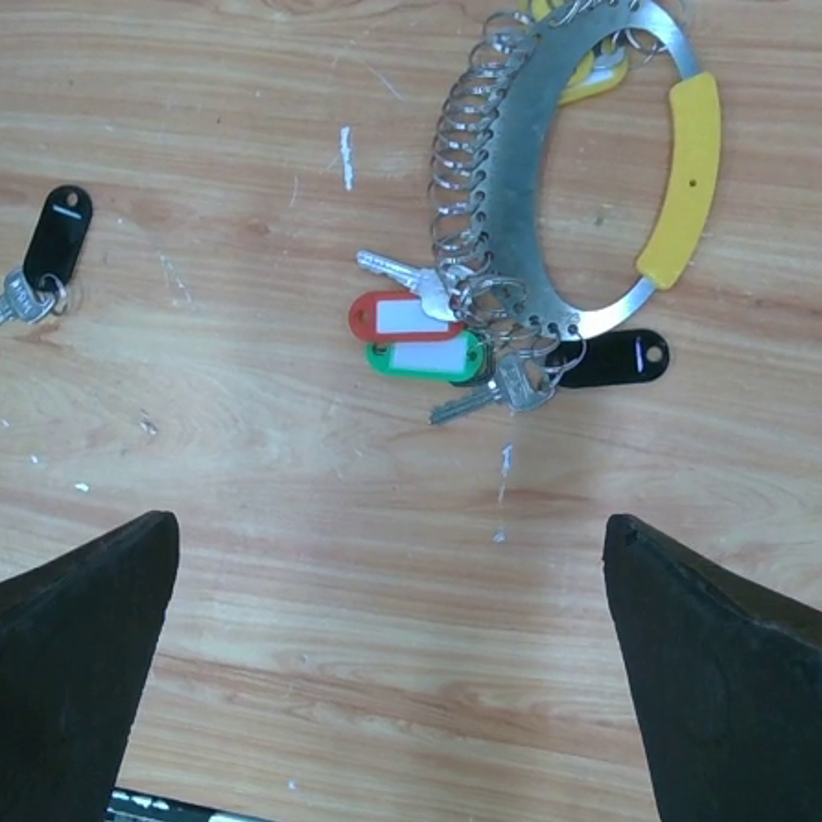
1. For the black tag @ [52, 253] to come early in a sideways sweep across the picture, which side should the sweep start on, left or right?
left
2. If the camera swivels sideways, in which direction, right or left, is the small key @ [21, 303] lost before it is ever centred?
right
